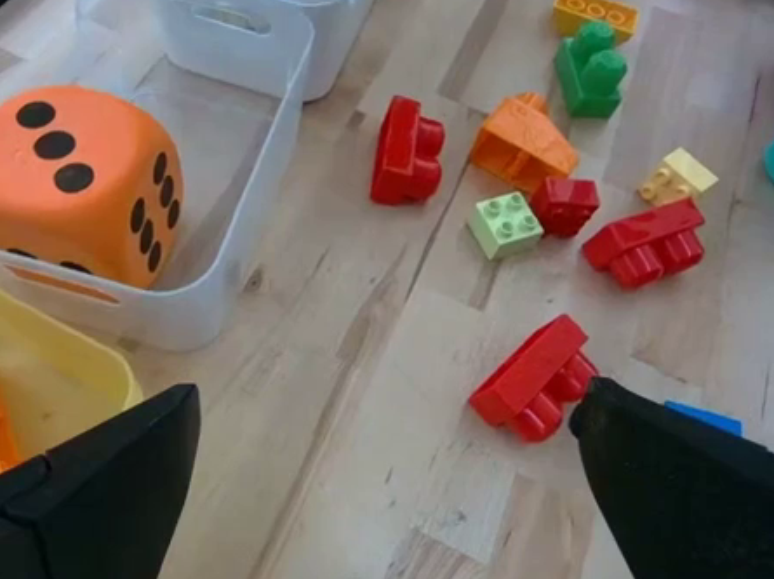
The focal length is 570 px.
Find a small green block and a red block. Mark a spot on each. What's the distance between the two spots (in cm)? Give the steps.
Small green block: at (507, 228), depth ≈ 33.5 cm
Red block: at (413, 134), depth ≈ 34.7 cm
Gap in the image plane ≈ 8.1 cm
Depth gap = 34.7 − 33.5 = 1.2 cm
Total distance = √(gap in the image plane² + depth gap²) = √(8.1² + 1.2²) = 8.2 cm
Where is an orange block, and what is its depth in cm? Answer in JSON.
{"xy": [526, 152], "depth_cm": 35.1}
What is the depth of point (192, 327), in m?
0.280
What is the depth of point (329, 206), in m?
0.356
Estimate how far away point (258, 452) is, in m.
0.284
